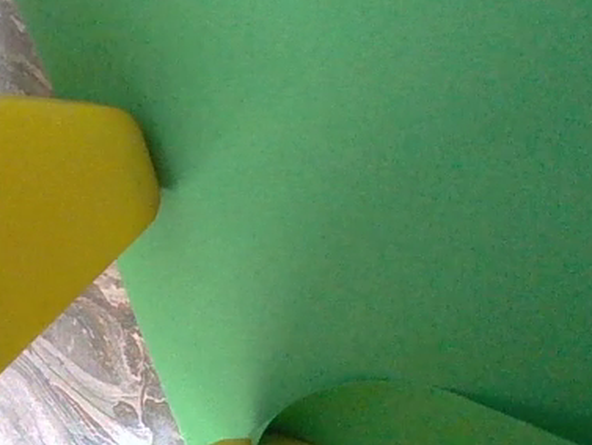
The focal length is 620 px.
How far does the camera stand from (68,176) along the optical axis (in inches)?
2.68

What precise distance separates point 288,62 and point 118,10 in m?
0.027

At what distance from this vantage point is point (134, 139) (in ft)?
0.253

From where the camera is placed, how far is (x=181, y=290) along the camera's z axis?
0.091 metres

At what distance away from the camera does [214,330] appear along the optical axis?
0.090 metres

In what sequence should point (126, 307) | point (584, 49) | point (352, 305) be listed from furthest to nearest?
1. point (126, 307)
2. point (352, 305)
3. point (584, 49)

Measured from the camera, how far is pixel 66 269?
67 millimetres

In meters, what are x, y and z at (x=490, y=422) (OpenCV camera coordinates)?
(0.020, 0.020, 0.064)

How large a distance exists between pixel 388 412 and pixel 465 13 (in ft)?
0.147

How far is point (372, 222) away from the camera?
0.065m

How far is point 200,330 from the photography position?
0.092 m

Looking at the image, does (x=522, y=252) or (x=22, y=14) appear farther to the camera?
(x=22, y=14)

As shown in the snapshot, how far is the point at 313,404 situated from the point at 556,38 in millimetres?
53

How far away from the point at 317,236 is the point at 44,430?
0.124 metres

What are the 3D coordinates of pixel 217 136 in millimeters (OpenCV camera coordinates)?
(-10, -10, 74)

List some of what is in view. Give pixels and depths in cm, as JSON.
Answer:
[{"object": "green paper sheet", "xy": [448, 93], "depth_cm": 5.4}]

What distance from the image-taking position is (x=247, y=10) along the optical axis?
0.064m
